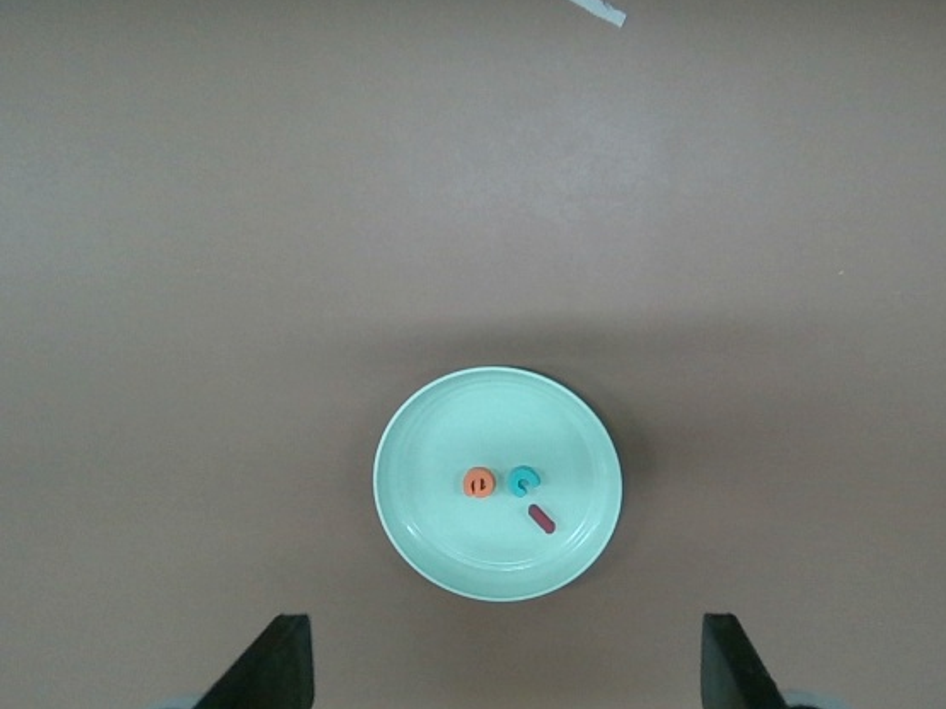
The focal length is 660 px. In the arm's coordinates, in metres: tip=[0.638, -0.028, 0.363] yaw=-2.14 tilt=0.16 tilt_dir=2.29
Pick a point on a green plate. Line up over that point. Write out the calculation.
Green plate: pixel (498, 418)
Going straight down, the gripper lands at: (558, 346)
Offset right in the image ~ -0.048 m
Offset up in the image ~ -0.056 m
Image right, in the arm's axes = (cos(yaw), sin(yaw)) = (cos(-2.14), sin(-2.14)) = (-0.539, -0.842)
Image up, in the arm's axes = (-sin(yaw), cos(yaw)) = (0.842, -0.539)
Move = offset right * image right + offset up * image up = -0.048 * (-0.539, -0.842) + (-0.056) * (0.842, -0.539) = (-0.021, 0.071) m
Target = tip + move = (0.638, -0.028) + (-0.021, 0.071) = (0.617, 0.043) m
Length of the move = sqrt((-0.021)**2 + 0.071**2) = 0.074 m
Lined up to begin with (within 0.02 m)? 0.074 >= 0.02, so no
